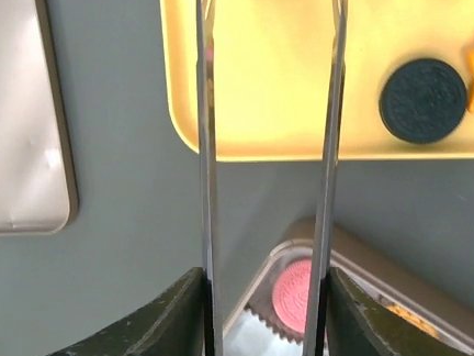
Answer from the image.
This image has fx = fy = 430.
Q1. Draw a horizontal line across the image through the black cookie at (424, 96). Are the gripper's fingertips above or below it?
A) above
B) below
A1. B

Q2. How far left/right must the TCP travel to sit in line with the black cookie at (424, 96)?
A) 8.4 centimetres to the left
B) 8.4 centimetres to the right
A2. B

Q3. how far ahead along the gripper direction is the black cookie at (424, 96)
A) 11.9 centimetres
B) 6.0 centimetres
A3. A

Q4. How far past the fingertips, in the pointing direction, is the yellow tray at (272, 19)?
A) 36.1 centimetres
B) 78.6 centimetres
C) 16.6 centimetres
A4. C

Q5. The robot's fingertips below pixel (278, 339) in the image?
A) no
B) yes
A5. A

